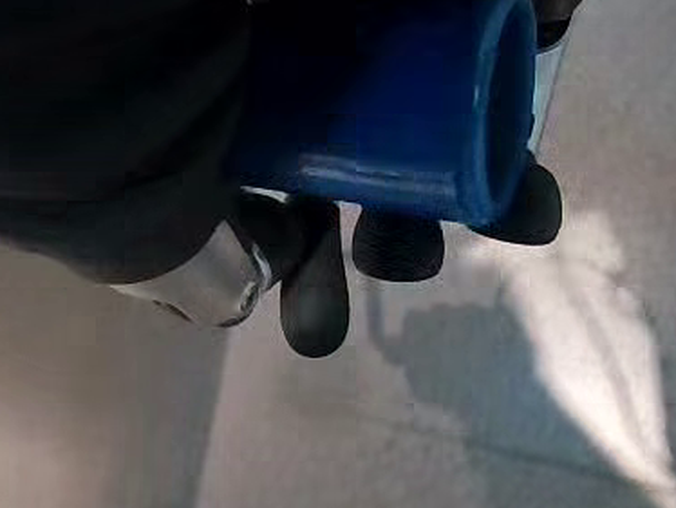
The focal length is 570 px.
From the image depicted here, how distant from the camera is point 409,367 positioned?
421 mm

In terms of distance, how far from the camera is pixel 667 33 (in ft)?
1.32

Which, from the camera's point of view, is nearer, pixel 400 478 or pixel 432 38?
pixel 432 38

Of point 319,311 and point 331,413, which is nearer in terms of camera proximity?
point 319,311

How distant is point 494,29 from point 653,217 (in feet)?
1.18

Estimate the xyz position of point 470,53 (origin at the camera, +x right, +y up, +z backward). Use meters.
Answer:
(0.017, 0.026, -0.077)

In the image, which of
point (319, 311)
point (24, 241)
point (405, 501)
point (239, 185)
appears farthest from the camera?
point (405, 501)

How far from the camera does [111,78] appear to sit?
0.171 ft

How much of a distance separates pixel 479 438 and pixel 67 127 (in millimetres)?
391

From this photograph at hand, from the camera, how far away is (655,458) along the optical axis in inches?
14.08

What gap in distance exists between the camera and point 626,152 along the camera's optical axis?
398 millimetres

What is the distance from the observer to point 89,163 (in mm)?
55

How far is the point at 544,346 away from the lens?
1.288ft

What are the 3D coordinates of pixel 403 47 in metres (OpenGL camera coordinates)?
(0.009, 0.028, -0.080)

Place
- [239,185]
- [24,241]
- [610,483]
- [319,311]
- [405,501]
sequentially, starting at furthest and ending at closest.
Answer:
[405,501] → [610,483] → [319,311] → [239,185] → [24,241]

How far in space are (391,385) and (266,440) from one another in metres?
0.11

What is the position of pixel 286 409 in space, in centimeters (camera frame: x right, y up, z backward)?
(-4.1, -12.5, -44.9)

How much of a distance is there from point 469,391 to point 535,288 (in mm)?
87

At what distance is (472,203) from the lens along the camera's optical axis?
0.259 feet

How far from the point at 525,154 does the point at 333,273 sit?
4.2 cm

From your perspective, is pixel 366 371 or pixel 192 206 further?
pixel 366 371

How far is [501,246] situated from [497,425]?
12.7 centimetres

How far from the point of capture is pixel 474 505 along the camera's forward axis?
1.272 ft
